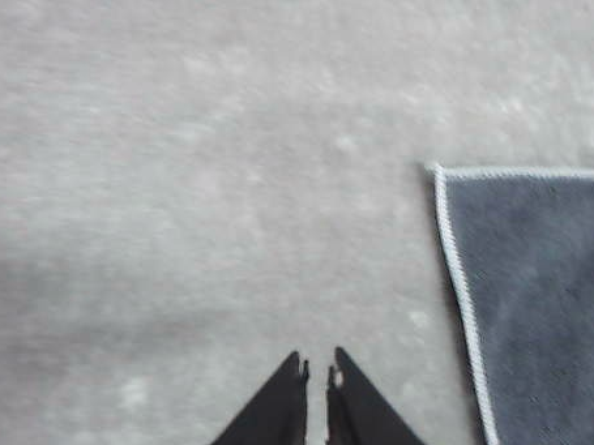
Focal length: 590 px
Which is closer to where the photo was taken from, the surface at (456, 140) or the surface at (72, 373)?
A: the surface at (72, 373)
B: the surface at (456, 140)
A: the surface at (72, 373)
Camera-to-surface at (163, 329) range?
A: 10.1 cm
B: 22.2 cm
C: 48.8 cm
B: 22.2 cm
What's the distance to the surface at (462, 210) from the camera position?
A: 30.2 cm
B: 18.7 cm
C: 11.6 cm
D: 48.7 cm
A: 30.2 cm
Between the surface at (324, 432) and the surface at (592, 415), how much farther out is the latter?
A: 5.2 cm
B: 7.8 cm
A: 5.2 cm
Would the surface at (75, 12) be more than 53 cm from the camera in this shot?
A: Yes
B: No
B: No
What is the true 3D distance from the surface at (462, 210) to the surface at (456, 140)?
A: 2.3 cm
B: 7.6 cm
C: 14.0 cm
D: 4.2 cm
D: 4.2 cm
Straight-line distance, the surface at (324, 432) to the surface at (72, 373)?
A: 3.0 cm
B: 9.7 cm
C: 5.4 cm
B: 9.7 cm
